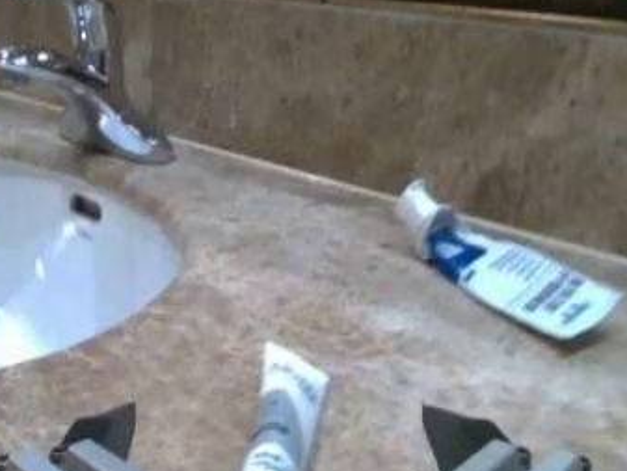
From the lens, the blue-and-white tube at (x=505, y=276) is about 40 cm away.
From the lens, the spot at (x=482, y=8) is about 50 cm away.
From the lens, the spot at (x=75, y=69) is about 56 cm away.
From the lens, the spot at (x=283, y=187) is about 56 cm away.
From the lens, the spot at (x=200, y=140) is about 65 cm away.
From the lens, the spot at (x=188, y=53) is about 63 cm away.
